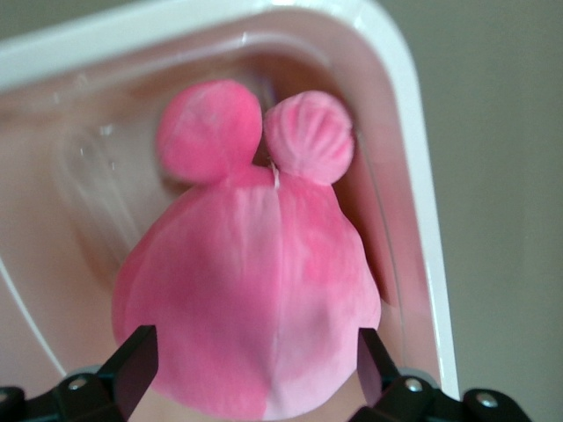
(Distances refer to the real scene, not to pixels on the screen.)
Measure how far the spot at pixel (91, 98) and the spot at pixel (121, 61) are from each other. They're about 10.0 cm apart.
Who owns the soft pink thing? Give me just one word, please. Unknown
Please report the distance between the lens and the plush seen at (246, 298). 17.6 cm, roughly.
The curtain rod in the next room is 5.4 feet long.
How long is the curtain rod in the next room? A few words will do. 5.4 feet long
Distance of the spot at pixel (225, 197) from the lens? 18.2 cm from the camera.
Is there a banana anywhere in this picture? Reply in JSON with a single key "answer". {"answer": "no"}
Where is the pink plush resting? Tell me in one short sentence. The pink plush is lying in a pale plastic bin.
